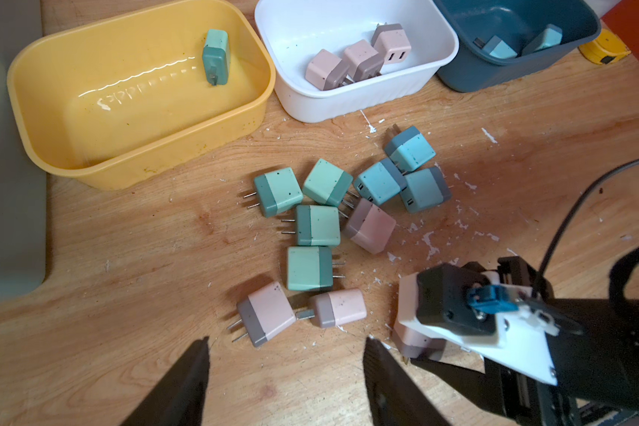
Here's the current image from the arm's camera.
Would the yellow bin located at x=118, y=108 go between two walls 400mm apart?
yes
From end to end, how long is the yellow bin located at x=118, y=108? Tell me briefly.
Roughly 243mm.
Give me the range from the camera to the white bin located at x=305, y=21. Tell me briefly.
The white bin located at x=305, y=21 sits about 364mm away.
